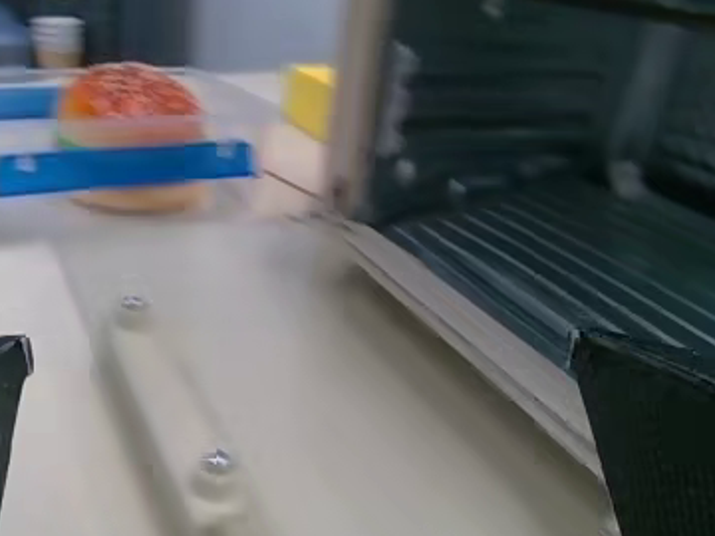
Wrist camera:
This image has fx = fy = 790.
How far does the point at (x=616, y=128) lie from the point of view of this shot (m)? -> ~0.476 m
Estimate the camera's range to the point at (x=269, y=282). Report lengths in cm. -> ~40.6 cm
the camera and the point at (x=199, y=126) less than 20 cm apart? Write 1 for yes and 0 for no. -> 0
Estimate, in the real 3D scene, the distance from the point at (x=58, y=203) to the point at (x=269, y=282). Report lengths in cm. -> ~13.9 cm
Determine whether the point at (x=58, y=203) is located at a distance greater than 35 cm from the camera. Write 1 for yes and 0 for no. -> 1
